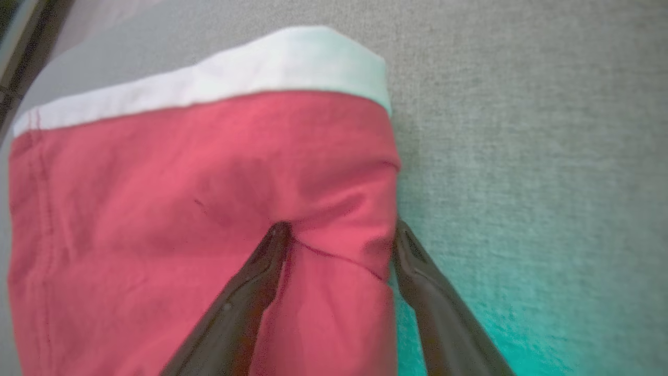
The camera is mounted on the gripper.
<question>Camera-to-point at (81, 63) range? Answer in cm.</question>
<answer>28</answer>
